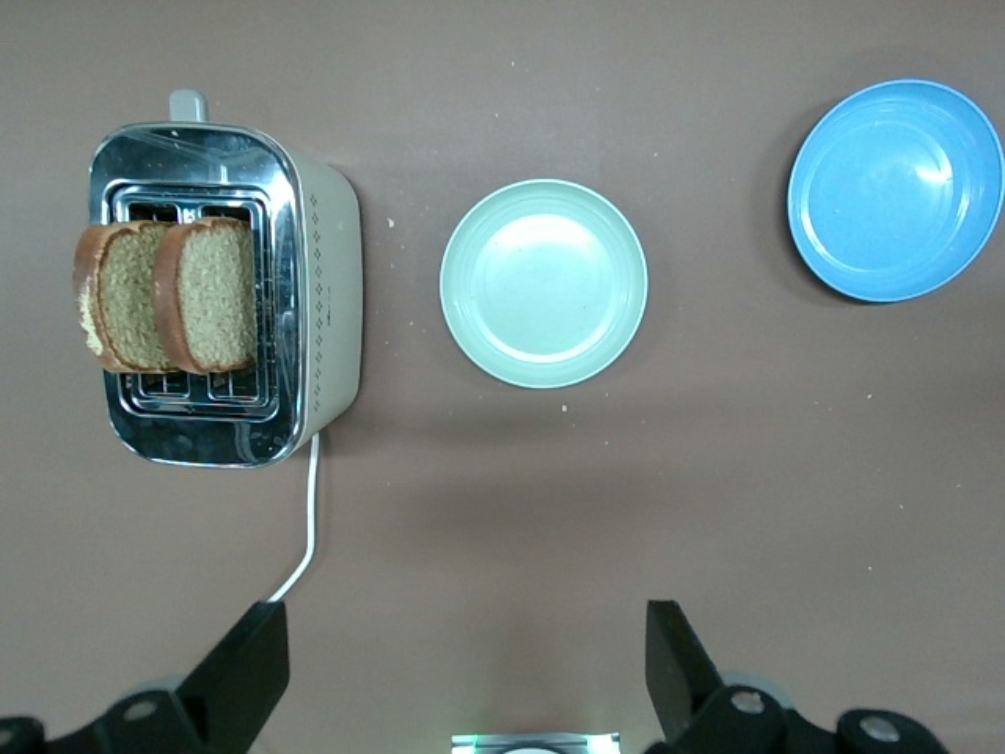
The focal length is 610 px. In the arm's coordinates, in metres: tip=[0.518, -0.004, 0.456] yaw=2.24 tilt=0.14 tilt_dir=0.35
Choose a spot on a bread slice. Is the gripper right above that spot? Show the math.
Bread slice: at (204, 270)
Spot straight below the gripper: (516, 347)
Offset right in the image: about -0.202 m
Offset up in the image: about 0.087 m
Image right, in the arm's axes = (cos(yaw), sin(yaw)) = (cos(2.24), sin(2.24)) = (-0.620, 0.784)
Image up, in the arm's axes = (-sin(yaw), cos(yaw)) = (-0.784, -0.620)
Move = offset right * image right + offset up * image up = -0.202 * (-0.620, 0.784) + 0.087 * (-0.784, -0.620) = (0.057, -0.212) m
Goal = tip + move = (0.518, -0.004) + (0.057, -0.212) = (0.575, -0.216) m
Length of the move = sqrt(0.057^2 + (-0.212)^2) = 0.220 m
Lined up (within 0.02 m)? 0.220 >= 0.02, so no
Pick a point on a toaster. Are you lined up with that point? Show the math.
Toaster: at (186, 168)
Spot straight below the gripper: (516, 347)
Offset right in the image: about -0.221 m
Offset up in the image: about 0.156 m
Image right, in the arm's axes = (cos(yaw), sin(yaw)) = (cos(2.24), sin(2.24)) = (-0.620, 0.784)
Image up, in the arm's axes = (-sin(yaw), cos(yaw)) = (-0.784, -0.620)
Move = offset right * image right + offset up * image up = -0.221 * (-0.620, 0.784) + 0.156 * (-0.784, -0.620) = (0.015, -0.270) m
Goal = tip + move = (0.518, -0.004) + (0.015, -0.270) = (0.533, -0.274) m
Length of the move = sqrt(0.015^2 + (-0.270)^2) = 0.270 m
Lined up (within 0.02 m)? 0.270 >= 0.02, so no
